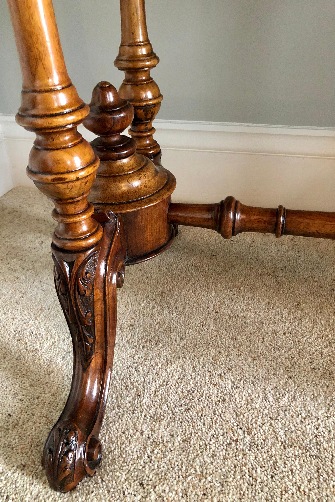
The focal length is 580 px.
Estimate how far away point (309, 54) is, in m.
0.936
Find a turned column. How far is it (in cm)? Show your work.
Location: (128, 177)
Opposite edges: (97, 84), (155, 254)
Size in pixels = √((155 − 97)² + (254 − 84)²) = 180 px
Real size ≈ 22.6 cm
Depth = focal length × real size ÷ size in pixels = 580 × 22.6 ÷ 180 = 72.8 cm
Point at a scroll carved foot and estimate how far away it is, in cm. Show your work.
Location: (90, 352)
Opposite edges: (68, 490), (106, 213)
Size in pixels = √((106 − 68)² + (490 − 213)²) = 280 px
Real size ≈ 29.9 cm
Depth = focal length × real size ÷ size in pixels = 580 × 29.9 ÷ 280 = 61.9 cm
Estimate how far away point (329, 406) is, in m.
0.649
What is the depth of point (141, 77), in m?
0.814
